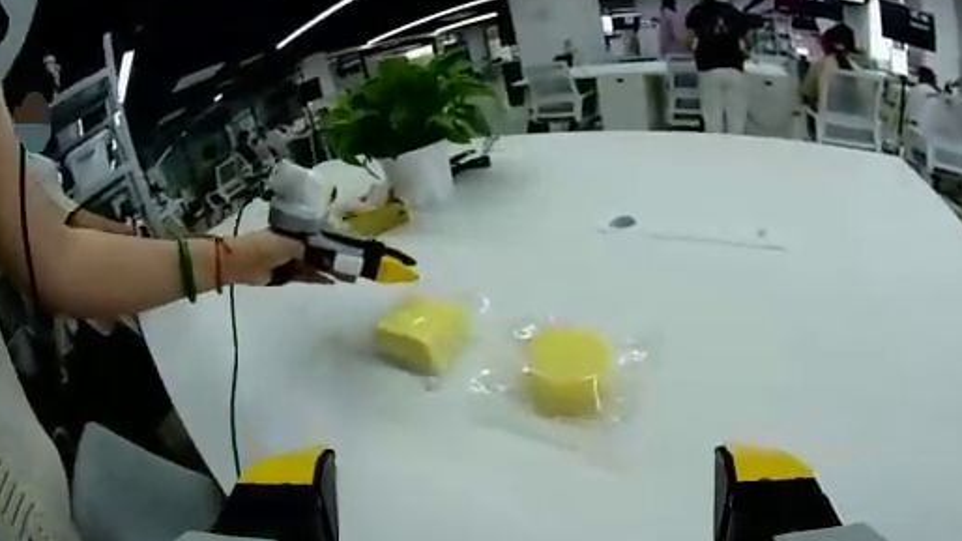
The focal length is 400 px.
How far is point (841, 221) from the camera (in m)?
0.48
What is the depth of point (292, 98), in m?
4.59
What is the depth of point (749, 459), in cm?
8.8
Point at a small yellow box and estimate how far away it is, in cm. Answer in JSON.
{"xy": [423, 334], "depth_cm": 39.1}
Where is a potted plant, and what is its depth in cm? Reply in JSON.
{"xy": [399, 118], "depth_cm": 63.9}
